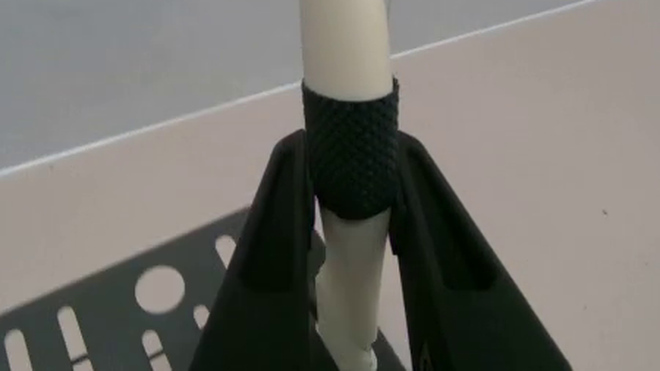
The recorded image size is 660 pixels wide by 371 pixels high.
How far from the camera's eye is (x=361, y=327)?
0.124 m

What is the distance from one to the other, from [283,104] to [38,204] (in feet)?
0.884

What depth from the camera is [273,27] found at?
0.503 meters

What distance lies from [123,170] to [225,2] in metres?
0.194

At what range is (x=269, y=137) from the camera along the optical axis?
50.9 centimetres

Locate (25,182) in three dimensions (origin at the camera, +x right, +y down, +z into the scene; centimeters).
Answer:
(-29.8, -0.3, 45.3)

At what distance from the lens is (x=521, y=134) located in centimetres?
52.4

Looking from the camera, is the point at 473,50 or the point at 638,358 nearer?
the point at 638,358

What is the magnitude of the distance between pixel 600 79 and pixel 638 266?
0.295 m

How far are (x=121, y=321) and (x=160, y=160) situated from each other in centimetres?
17.7

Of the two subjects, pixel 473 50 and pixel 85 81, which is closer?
pixel 85 81

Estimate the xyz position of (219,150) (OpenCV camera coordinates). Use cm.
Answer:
(-11.7, -3.6, 49.3)

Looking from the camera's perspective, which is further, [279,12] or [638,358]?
[279,12]

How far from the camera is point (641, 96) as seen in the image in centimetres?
58.5

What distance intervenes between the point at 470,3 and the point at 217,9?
1.148ft

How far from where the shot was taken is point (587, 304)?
0.379 m

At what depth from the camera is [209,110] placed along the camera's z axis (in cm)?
53.5

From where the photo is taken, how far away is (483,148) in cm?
50.5

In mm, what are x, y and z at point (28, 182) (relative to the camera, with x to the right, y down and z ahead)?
(-295, -3, 453)

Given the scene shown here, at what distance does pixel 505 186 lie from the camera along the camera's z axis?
466 mm

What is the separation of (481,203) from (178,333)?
0.945 ft
